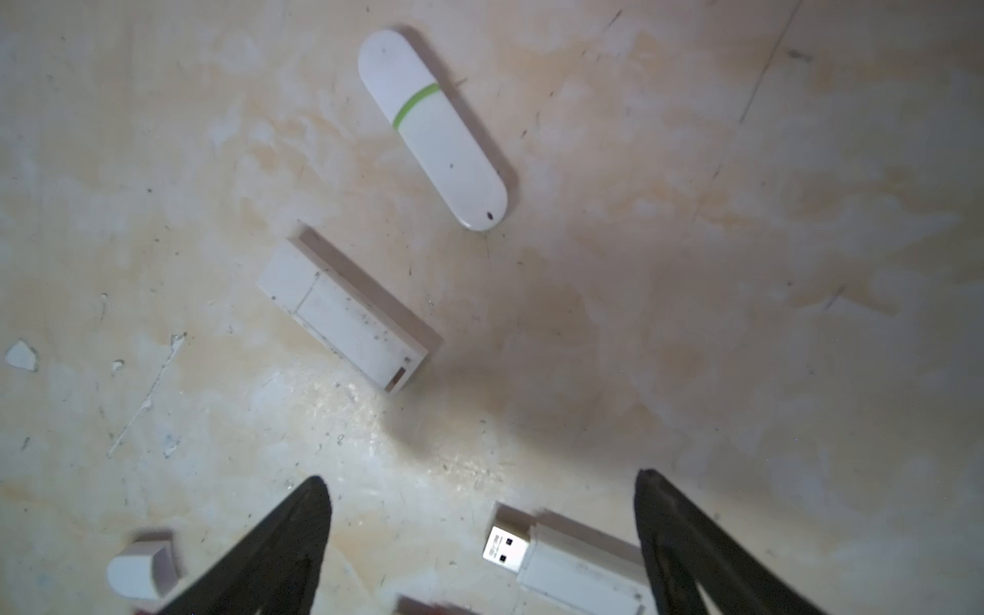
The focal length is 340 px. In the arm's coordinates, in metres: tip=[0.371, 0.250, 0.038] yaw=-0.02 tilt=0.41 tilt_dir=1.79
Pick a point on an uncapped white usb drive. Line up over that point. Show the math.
Uncapped white usb drive: at (575, 569)
Going straight down, the gripper lands at: (488, 454)
Error right in the picture: about 0.029 m
Error up in the picture: about -0.032 m
Picture right, in the arm's axes = (cos(yaw), sin(yaw)) = (cos(-0.02), sin(-0.02)) = (1.000, -0.020)
Picture up, in the arm's axes = (-sin(yaw), cos(yaw)) = (0.020, 1.000)
Move = error right * picture right + error up * picture up = 0.029 * (1.000, -0.020) + (-0.032) * (0.020, 1.000) = (0.028, -0.033) m
Goal = tip + move = (0.371, 0.250) + (0.028, -0.033) = (0.399, 0.217) m
Distance to move = sqrt(0.028^2 + (-0.033)^2) = 0.043 m
Lined up before the move (within 0.02 m)? 0.043 >= 0.02, so no
